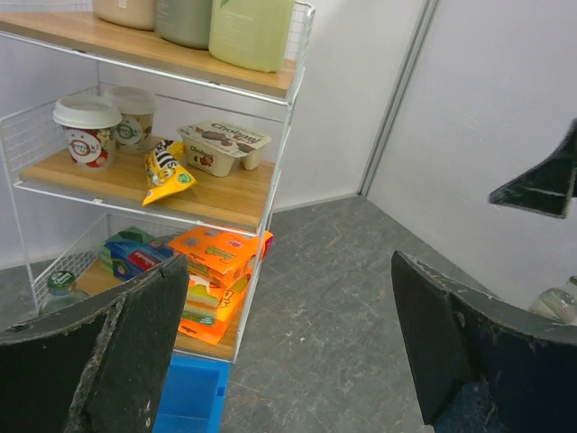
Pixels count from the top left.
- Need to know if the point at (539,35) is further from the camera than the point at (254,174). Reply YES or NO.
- YES.
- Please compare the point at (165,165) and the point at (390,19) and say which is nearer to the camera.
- The point at (165,165).
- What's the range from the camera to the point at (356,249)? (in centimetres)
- Roughly 85 cm.
